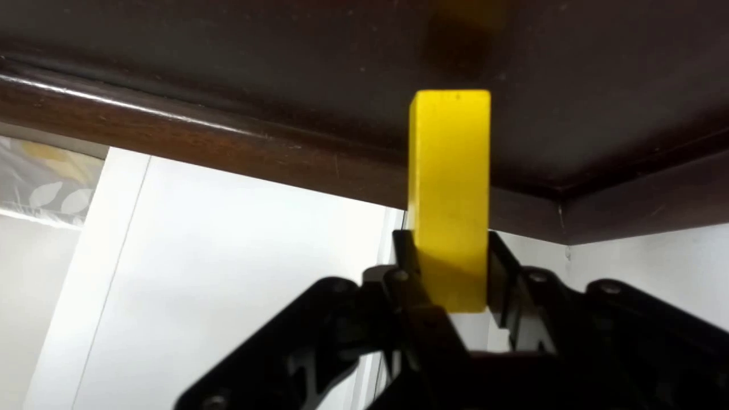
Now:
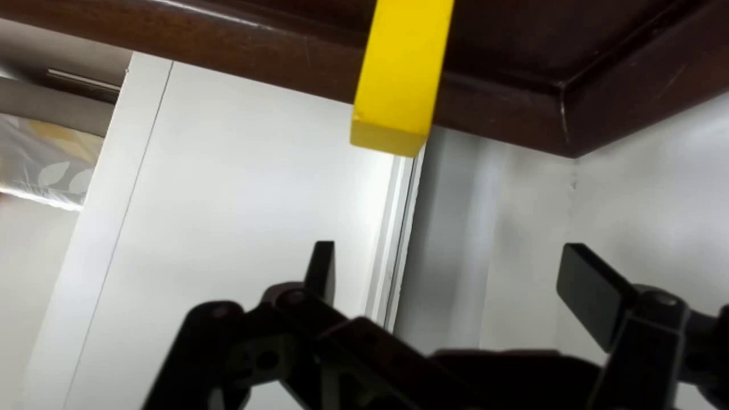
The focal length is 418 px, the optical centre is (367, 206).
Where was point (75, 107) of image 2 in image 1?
hidden
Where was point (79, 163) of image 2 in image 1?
[71, 183]
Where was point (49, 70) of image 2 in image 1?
hidden
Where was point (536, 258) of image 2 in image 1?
hidden
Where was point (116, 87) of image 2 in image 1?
hidden
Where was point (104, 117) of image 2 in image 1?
hidden
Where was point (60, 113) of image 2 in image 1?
[52, 134]
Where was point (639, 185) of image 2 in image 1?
[628, 271]
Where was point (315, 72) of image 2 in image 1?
[343, 181]
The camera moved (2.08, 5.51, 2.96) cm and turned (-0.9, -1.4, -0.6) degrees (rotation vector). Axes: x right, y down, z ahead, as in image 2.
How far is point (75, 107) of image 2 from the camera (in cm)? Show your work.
Match in image 1: hidden, so can't triangulate
Estimated depth ≈ 217.7 cm
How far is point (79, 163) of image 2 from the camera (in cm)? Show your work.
Match in image 1: (71, 183)
Lens distortion: small
Without the rotation = (71, 183) rotated by (0.9, 1.4, 0.6) degrees = (86, 174)
Disparity in y = 174 - 163 = 11 px
Pixels from centre = 174 - 206 = -32 px
Depth = (focal length × move down - pixels from centre × move ahead) / disparity = (418 × 5.51 - (-32) × 2.96) / 11 = (2303.18 - (-94.72)) / 11 = 2397.9 / 11 = 218.0 cm
